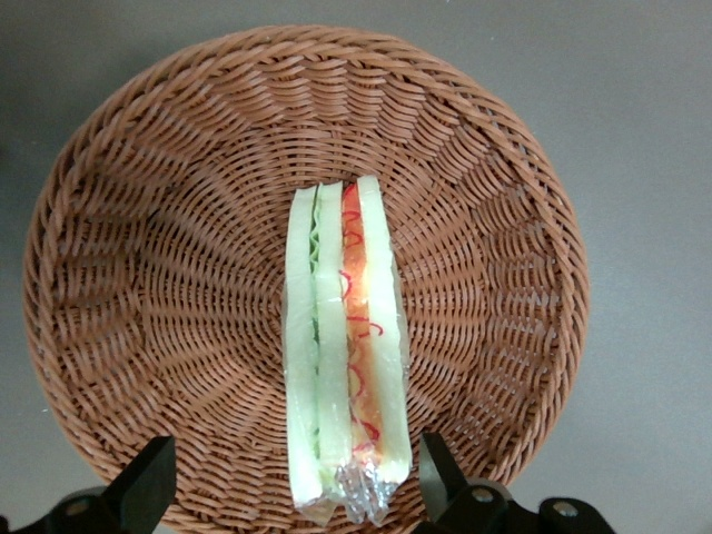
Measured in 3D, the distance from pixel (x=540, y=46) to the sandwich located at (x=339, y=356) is 21.4 centimeters.
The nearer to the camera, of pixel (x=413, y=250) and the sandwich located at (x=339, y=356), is the sandwich located at (x=339, y=356).
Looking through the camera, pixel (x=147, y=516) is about 12.2 centimeters away.
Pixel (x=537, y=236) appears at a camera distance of 22.2 centimeters.
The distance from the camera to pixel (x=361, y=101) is 22.1 centimeters.
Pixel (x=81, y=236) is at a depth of 22.2 centimeters.
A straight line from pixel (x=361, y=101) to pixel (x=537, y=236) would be 11.4 centimeters long.
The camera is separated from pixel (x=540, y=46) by 24.9 centimeters.
